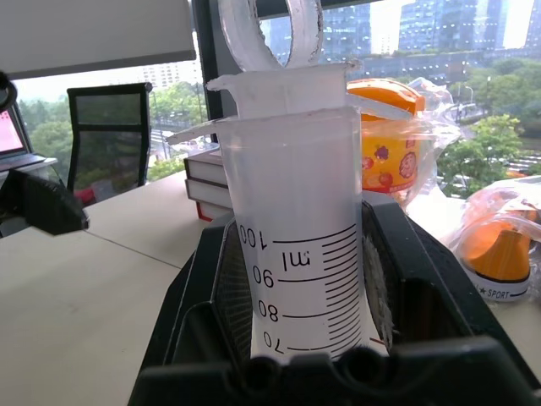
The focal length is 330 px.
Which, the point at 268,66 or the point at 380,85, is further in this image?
the point at 380,85

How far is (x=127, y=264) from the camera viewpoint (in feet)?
1.417

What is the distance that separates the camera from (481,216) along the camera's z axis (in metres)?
0.348

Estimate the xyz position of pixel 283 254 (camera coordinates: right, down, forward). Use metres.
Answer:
(0.004, 0.012, 0.080)

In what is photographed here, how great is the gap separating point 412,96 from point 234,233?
419 mm

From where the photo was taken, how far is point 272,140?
0.073m

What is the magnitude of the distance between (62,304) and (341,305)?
367 mm

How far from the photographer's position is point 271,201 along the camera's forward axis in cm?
7.7

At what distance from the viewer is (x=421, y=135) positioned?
0.438 metres

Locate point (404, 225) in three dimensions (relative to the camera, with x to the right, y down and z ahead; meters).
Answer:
(0.031, 0.005, 0.074)

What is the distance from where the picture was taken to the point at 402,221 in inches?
2.96

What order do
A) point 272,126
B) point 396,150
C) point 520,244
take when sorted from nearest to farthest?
1. point 272,126
2. point 520,244
3. point 396,150

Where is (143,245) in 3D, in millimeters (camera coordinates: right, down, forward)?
(-174, 61, 473)

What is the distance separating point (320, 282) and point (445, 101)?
1.649ft

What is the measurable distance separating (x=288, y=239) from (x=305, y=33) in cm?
4.8

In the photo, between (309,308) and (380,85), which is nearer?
(309,308)

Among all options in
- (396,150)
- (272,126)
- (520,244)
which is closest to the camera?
(272,126)

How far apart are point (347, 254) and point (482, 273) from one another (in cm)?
32.8

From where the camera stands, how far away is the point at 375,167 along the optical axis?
0.447 metres

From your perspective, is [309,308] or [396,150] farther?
[396,150]

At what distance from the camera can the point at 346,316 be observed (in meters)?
0.088

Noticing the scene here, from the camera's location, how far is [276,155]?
2.91 inches
